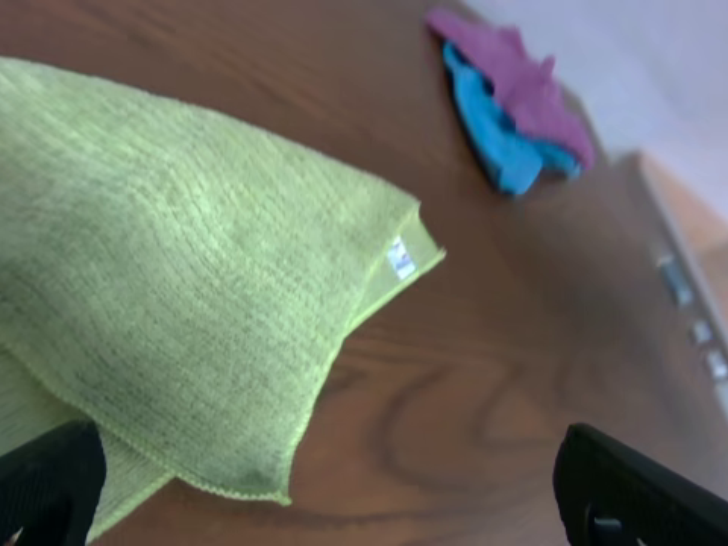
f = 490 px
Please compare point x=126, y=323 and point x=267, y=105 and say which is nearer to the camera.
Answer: Point x=126, y=323.
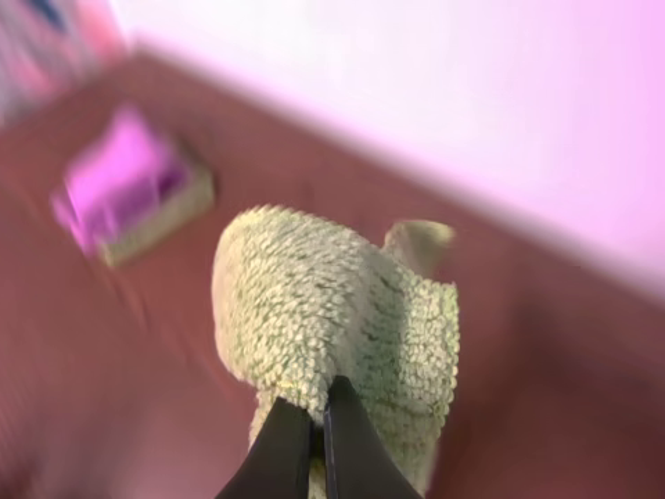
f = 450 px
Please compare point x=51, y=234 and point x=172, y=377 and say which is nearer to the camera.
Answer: Point x=172, y=377.
